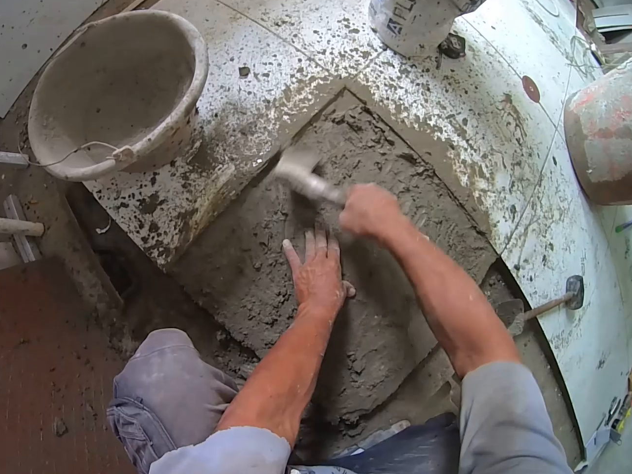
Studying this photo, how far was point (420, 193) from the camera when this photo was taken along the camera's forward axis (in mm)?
581

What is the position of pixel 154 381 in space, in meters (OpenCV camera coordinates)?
(-0.142, 0.133, 0.221)

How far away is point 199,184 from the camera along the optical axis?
50.0 centimetres

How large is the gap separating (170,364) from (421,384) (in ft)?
1.96

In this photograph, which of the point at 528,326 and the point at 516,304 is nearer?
the point at 516,304

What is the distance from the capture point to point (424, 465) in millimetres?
336

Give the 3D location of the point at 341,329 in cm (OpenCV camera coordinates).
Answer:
(5.1, 17.3, 54.9)

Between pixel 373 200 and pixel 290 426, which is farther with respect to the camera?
pixel 373 200

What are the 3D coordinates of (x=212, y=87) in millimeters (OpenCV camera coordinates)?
(-189, -293, 505)

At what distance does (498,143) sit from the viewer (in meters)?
0.61

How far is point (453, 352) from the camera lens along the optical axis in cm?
30.7

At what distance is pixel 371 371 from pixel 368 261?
22.3 centimetres

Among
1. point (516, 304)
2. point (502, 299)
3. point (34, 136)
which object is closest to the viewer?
point (34, 136)

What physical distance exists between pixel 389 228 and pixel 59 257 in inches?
26.17

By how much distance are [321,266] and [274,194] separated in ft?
0.52

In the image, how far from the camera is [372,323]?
55.8 cm

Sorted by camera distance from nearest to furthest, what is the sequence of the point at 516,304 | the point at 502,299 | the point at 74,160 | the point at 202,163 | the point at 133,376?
the point at 133,376 < the point at 74,160 < the point at 202,163 < the point at 516,304 < the point at 502,299

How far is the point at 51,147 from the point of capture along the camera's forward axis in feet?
0.97

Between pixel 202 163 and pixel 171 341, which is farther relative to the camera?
pixel 202 163

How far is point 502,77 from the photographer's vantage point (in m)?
0.64

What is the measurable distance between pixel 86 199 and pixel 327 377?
62.9cm

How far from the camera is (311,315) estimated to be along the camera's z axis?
16.41 inches

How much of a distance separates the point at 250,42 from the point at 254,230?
1.292 ft
